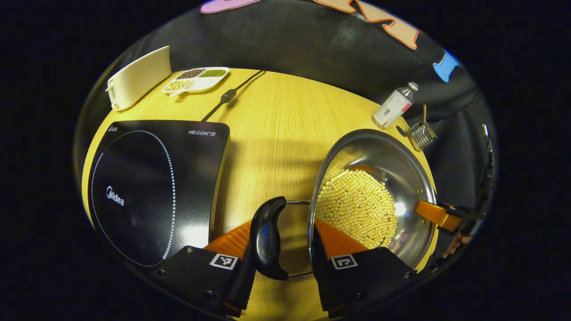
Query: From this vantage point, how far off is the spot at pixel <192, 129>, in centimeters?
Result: 12 cm.
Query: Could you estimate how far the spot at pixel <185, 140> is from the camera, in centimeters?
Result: 12 cm.
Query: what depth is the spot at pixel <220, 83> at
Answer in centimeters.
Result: 24 cm.
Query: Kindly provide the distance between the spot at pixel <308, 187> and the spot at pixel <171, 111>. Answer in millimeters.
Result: 279 mm.
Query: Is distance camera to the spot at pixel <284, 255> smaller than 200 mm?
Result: Yes.
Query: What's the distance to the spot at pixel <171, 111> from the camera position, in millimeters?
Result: 180 mm.
